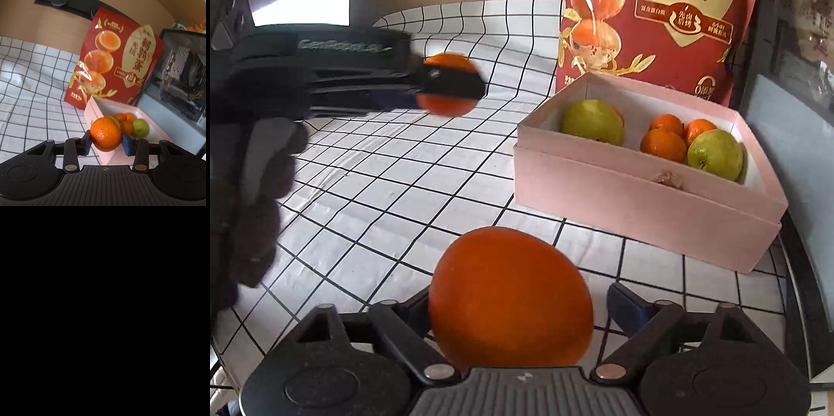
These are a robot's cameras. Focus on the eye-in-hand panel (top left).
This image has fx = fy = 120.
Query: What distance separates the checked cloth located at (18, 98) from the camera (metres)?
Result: Roughly 0.289 m
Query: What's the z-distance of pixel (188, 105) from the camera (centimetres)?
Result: Roughly 35.4 cm
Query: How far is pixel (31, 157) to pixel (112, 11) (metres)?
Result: Roughly 0.475 m
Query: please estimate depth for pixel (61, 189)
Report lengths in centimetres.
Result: Roughly 4.2 cm
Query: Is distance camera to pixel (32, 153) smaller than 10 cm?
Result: Yep
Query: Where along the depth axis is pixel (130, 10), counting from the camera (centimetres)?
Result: Roughly 36.3 cm
